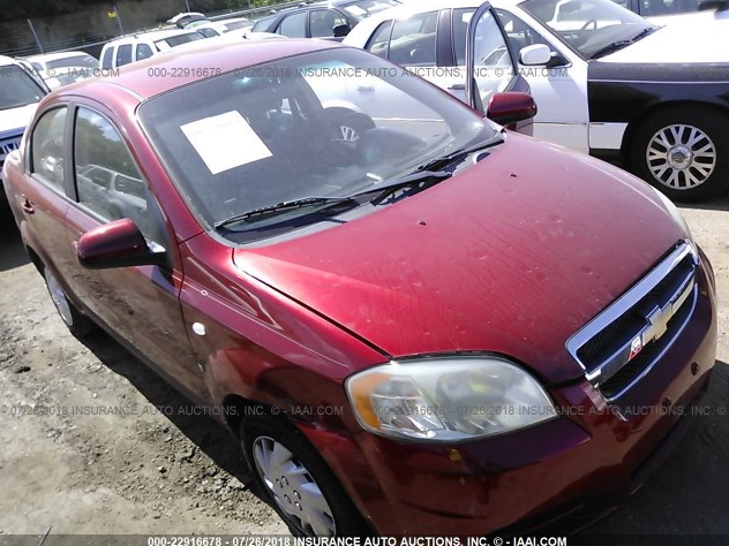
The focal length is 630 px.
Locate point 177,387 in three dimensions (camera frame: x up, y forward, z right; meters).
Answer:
(-0.52, 2.86, -0.85)

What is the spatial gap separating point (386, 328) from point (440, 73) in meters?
4.05

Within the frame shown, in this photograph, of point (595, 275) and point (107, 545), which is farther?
point (107, 545)

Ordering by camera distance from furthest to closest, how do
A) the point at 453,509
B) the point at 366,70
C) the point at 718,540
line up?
the point at 366,70 → the point at 718,540 → the point at 453,509

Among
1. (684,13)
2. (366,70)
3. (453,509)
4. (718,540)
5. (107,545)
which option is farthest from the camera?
(684,13)

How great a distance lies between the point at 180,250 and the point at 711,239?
11.2 feet

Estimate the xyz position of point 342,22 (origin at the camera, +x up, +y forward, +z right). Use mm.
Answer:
(3888, 9843, -349)

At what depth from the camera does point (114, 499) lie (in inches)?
112

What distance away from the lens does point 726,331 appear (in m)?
3.14

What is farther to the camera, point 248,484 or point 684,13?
point 684,13

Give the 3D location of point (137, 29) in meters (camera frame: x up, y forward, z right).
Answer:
(13.60, 35.38, -12.64)

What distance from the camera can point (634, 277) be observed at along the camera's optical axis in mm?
2041

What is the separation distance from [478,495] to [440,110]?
199 cm

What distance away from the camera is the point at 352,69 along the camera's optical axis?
3203 mm

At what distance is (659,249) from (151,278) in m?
1.90

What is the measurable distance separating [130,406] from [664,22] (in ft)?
17.9

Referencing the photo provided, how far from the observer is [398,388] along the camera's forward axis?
176 centimetres

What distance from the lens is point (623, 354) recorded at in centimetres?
189

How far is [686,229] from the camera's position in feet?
7.95

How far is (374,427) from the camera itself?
1776mm

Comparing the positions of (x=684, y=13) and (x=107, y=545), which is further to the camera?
(x=684, y=13)

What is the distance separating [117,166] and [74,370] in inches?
69.2

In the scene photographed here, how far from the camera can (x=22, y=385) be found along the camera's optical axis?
12.7 feet
